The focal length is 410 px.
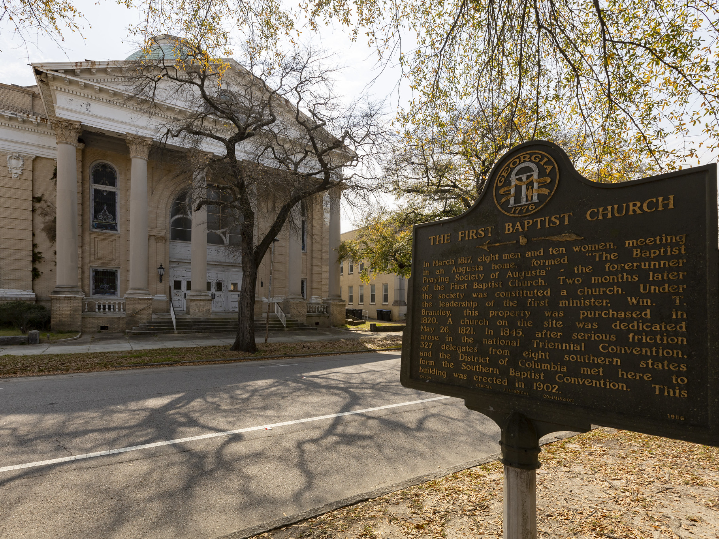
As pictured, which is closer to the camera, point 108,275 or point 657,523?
point 657,523

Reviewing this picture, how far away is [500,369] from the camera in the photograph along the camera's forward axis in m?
2.88

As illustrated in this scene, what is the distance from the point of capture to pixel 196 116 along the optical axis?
1469 cm

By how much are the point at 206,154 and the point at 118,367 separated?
966cm

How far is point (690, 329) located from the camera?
7.14 ft

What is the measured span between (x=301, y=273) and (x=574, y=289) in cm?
2972

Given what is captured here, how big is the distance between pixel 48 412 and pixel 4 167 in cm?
2285

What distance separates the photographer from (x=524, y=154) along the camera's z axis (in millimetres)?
2906

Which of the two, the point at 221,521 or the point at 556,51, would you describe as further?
the point at 556,51

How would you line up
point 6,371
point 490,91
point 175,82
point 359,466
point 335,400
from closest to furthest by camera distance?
point 359,466, point 490,91, point 335,400, point 6,371, point 175,82

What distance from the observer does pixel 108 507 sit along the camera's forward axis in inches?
151

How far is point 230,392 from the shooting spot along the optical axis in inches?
342

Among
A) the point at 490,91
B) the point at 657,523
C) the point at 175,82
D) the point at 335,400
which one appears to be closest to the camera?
the point at 657,523

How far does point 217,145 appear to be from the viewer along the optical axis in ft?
82.1

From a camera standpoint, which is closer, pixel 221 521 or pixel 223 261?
pixel 221 521

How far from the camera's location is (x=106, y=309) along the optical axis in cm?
2272

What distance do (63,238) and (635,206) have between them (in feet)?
82.4

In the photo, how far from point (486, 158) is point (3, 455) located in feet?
42.2

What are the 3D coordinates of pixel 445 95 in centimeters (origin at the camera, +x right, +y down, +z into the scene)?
(155, -312, 732)

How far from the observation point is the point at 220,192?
1590cm

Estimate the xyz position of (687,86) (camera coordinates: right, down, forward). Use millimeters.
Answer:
(4395, -2456, 5511)

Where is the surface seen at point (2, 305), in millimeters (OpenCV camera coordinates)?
(-17255, 1742, 19465)

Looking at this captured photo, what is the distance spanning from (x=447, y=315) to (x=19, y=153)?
28.9 meters
